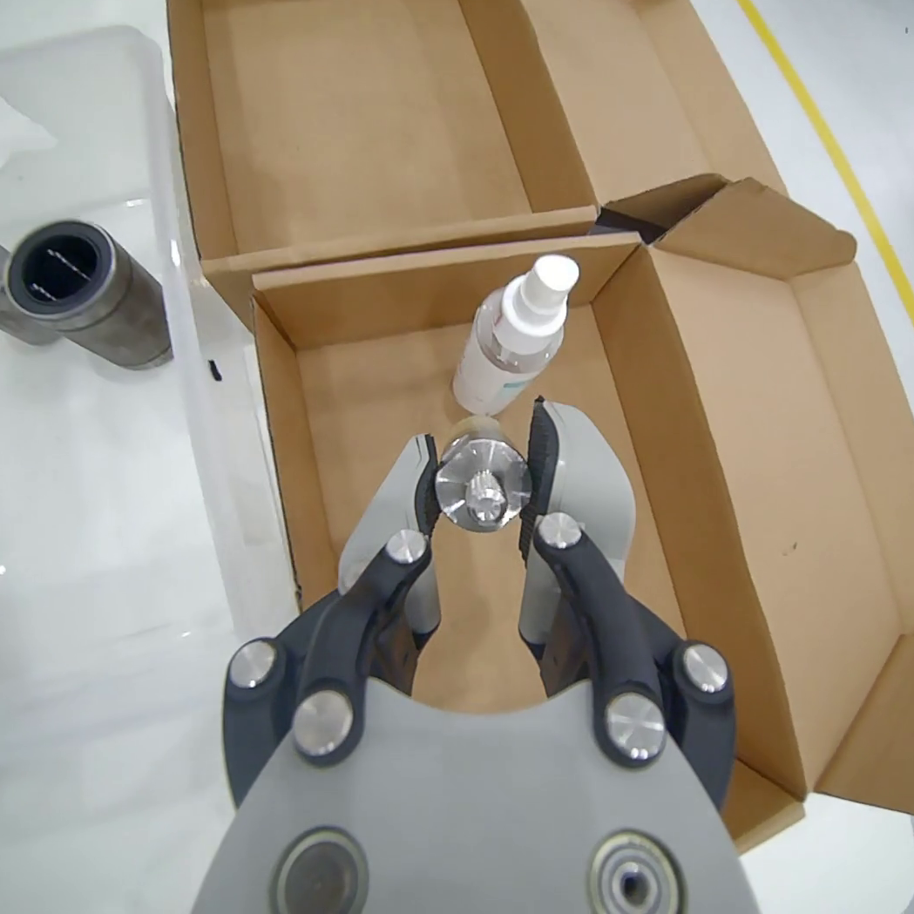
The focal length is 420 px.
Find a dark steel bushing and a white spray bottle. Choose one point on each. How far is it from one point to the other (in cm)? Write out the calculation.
Dark steel bushing: pixel (85, 294), depth ≈ 17.4 cm
White spray bottle: pixel (513, 343), depth ≈ 16.9 cm
Offset across the image ≈ 19.1 cm
Depth offset = 17.4 - 16.9 = 0.5 cm
Straight-line distance = √(offset across the image² + depth offset²) = √(19.1² + 0.5²) = 19.1 cm
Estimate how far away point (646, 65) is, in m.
0.356
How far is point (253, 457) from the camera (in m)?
0.242
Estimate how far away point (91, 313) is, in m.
0.177
